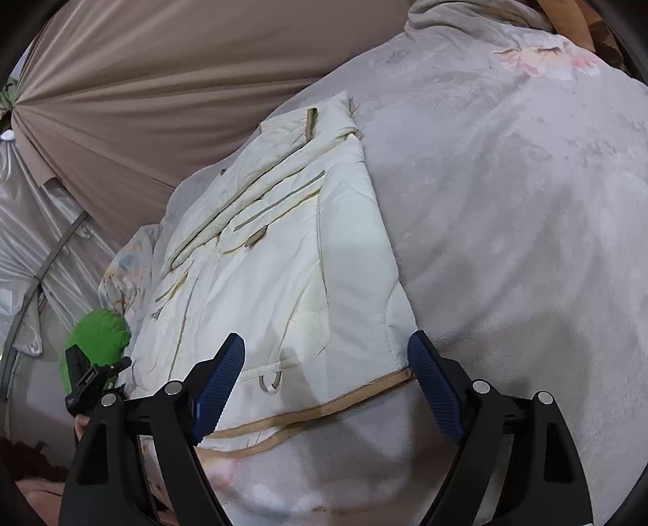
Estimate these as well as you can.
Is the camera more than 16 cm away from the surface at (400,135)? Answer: yes
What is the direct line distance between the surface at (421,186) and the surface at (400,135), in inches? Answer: About 4.0 in.
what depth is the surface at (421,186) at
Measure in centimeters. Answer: Somewhere near 19.8 cm.
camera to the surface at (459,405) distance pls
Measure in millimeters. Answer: The camera is 64 mm from the surface at (459,405).
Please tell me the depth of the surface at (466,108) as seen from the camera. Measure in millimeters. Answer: The camera is 206 mm from the surface at (466,108).
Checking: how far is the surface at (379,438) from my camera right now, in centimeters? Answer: It's about 11.4 cm away.
